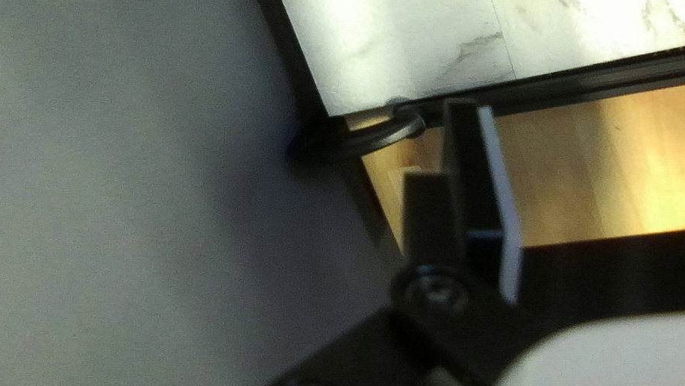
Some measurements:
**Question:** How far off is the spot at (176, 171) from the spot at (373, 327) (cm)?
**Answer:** 45.1 cm.

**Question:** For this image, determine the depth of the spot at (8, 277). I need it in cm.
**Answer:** 41.5 cm.

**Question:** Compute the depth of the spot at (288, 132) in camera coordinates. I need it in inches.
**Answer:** 26.5 in.

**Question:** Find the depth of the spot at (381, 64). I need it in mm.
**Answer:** 628 mm.

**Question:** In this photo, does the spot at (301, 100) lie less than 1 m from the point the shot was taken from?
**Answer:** Yes.

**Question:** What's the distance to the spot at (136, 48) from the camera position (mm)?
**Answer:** 519 mm.

